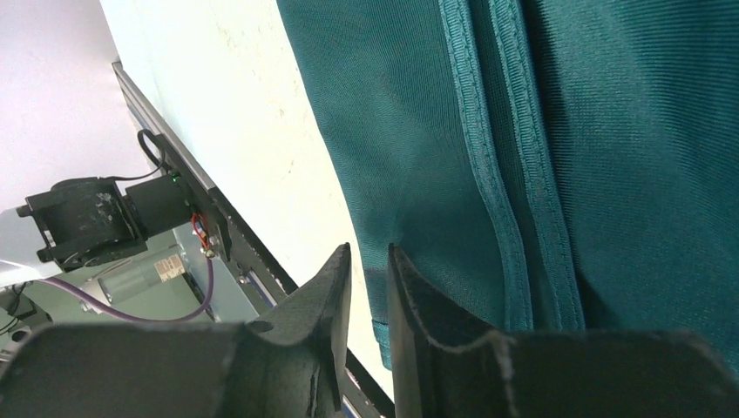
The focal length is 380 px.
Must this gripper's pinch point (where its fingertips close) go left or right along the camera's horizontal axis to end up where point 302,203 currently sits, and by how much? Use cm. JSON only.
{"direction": "left", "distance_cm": 4.0}

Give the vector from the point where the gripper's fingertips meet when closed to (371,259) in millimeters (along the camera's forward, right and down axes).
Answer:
(4, 1, 3)

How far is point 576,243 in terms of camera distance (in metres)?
0.090

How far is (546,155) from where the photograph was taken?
0.281 ft

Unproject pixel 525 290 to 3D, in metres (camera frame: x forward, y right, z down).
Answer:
(0.104, 0.043, 0.023)

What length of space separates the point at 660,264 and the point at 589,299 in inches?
0.80

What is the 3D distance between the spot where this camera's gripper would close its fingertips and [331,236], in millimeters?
66

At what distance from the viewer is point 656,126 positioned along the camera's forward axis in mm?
68

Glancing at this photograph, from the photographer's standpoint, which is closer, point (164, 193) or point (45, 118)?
point (164, 193)

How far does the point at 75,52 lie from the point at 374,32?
64.5 centimetres

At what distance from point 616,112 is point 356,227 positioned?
0.101m

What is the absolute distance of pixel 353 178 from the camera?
5.71 inches

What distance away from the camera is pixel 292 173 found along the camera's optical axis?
21.9cm

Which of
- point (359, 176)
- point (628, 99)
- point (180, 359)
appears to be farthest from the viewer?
point (359, 176)

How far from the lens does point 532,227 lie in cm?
9.7

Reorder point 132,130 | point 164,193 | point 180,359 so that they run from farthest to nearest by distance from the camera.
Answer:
1. point 132,130
2. point 164,193
3. point 180,359

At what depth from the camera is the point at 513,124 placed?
0.090 m

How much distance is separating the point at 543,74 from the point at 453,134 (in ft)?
0.093

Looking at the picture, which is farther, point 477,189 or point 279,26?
point 279,26

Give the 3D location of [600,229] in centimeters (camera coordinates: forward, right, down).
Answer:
(8.4, 5.1, 0.5)

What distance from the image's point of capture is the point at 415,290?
9.7cm

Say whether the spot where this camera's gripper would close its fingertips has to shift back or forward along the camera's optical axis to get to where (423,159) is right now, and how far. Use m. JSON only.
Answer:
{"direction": "back", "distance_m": 0.033}

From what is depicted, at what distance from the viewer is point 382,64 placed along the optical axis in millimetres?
115

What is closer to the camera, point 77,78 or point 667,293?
point 667,293

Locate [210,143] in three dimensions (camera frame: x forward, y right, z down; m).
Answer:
(0.330, -0.143, -0.058)

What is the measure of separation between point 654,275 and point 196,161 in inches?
16.32

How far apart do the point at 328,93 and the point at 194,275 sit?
2.702ft
